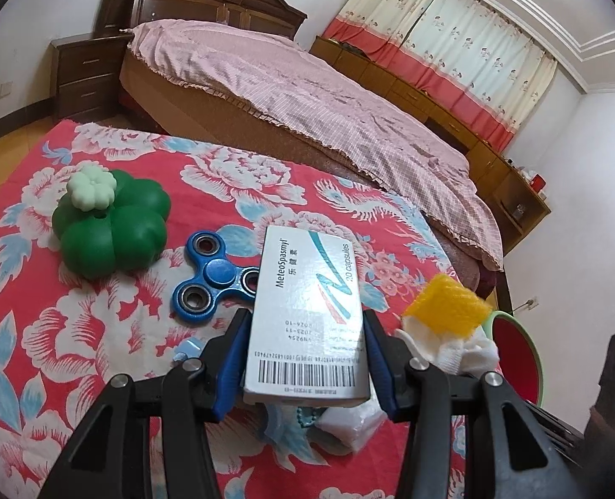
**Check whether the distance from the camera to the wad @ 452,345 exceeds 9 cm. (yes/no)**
Yes

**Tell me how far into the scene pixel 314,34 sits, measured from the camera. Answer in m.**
Approximately 2.365 m

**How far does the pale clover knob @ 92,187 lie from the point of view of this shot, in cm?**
Approximately 12.1 cm

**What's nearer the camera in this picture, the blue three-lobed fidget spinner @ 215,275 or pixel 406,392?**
Pixel 406,392

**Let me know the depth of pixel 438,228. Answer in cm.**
Approximately 64.6 cm

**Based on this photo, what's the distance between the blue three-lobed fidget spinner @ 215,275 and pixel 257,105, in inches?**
Approximately 28.0 in

